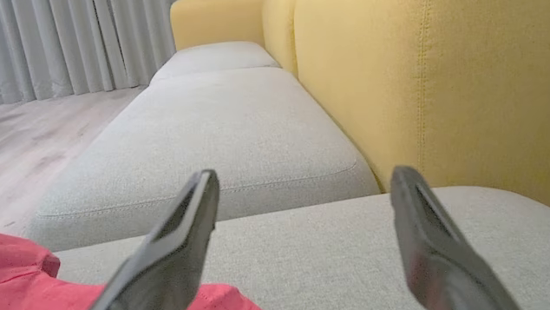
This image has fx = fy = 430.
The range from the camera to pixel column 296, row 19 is 1536 millimeters.
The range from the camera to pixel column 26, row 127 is 2706 millimeters.
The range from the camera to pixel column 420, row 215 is 88 millimeters.
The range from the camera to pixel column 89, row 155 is 816 millimeters.
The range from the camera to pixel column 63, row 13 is 3431 millimeters.
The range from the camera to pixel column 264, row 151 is 727 millimeters.
